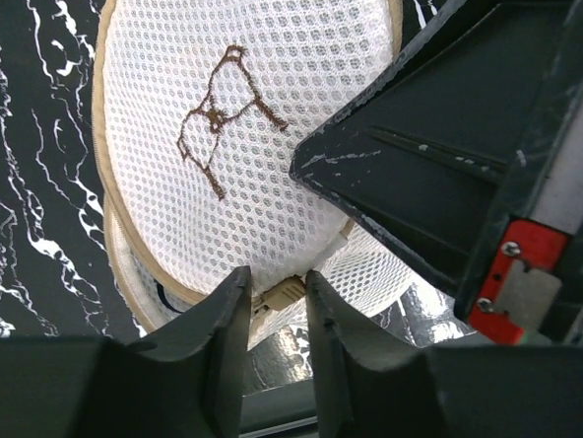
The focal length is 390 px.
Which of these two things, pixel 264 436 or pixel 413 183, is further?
pixel 264 436

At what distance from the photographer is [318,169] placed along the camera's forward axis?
12.4cm

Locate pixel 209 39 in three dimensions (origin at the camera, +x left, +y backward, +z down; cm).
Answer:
(3.2, -15.0, -7.0)

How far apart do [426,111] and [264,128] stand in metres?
0.06

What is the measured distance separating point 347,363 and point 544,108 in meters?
0.05

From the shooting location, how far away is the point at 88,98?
0.31 meters

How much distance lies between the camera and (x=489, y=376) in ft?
0.11

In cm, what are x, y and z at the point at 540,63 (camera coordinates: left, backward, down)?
(-4.8, -7.4, -3.0)

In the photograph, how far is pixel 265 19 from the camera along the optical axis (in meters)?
0.13

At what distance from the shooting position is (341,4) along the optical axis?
0.388 ft

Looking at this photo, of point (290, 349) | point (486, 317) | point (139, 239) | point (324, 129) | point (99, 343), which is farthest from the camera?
point (290, 349)

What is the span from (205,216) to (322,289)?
0.223 ft

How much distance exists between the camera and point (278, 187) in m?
0.14

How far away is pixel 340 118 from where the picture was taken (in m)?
0.12

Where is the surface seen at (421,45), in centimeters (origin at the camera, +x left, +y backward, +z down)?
(-3.0, -9.1, -4.0)

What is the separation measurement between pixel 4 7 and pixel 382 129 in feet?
1.22

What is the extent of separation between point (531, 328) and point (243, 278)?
0.299 ft

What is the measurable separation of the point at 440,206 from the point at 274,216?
68 millimetres

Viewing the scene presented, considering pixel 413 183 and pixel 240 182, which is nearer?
pixel 413 183

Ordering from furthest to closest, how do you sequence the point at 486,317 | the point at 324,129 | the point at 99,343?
the point at 324,129 → the point at 486,317 → the point at 99,343

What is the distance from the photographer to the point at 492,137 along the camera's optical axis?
8.1 centimetres

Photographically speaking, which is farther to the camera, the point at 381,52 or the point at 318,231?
the point at 318,231

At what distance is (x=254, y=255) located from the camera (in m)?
0.15
